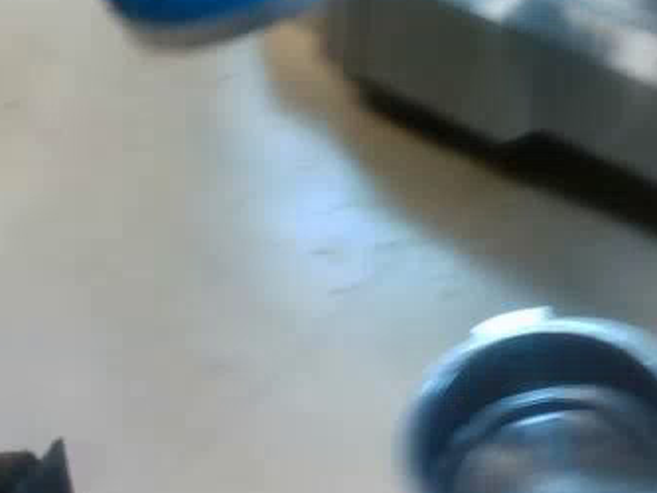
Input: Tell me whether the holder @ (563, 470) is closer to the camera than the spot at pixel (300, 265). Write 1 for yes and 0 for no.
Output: 1
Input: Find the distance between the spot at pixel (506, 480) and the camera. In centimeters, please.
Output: 25.4 centimeters.
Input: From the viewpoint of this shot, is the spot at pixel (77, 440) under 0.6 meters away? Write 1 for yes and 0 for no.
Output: 1
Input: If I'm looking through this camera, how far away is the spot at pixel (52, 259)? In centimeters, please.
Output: 34.5 centimeters.
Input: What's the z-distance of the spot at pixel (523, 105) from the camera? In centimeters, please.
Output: 33.5 centimeters.
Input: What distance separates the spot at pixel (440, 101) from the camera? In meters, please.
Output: 0.358 meters.
